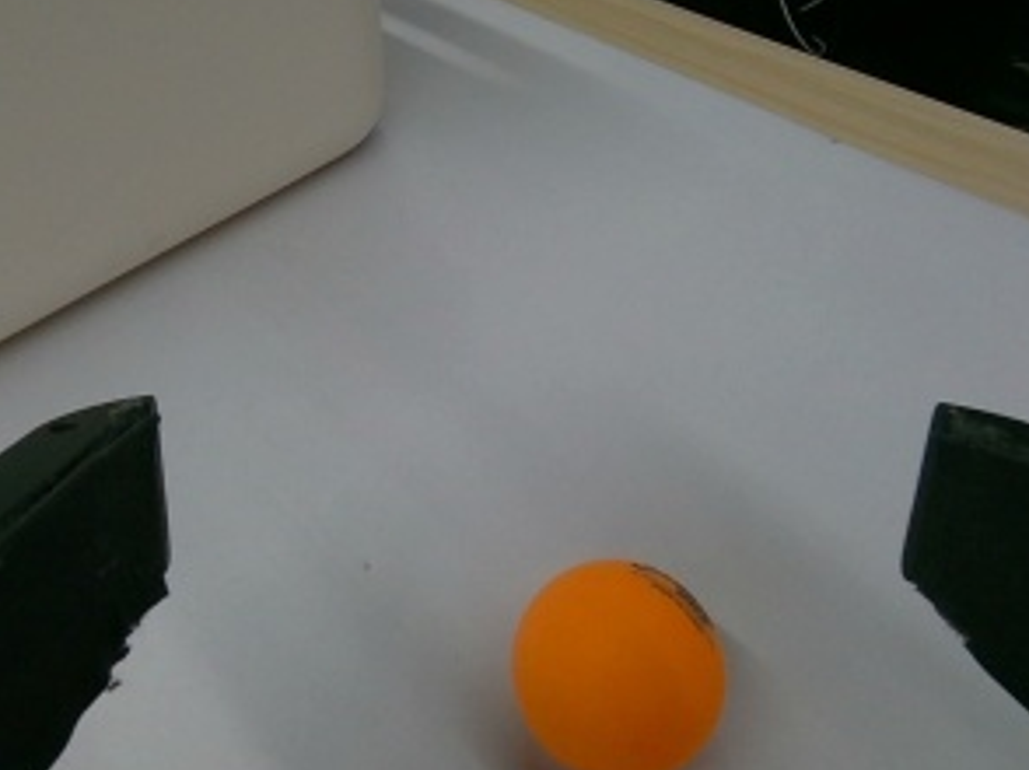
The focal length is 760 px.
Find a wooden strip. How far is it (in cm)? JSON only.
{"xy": [838, 110], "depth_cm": 33.8}
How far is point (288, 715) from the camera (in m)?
0.162
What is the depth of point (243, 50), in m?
0.225
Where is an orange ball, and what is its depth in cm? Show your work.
Location: (621, 666)
Edges: (512, 672), (726, 672)
Apparent size = 726 - 512 = 214 px
Physical size ≈ 3.9 cm
Distance from the camera = focal length × physical size / apparent size = 760 × 3.9 / 214 = 13.9 cm
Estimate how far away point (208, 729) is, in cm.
16.0
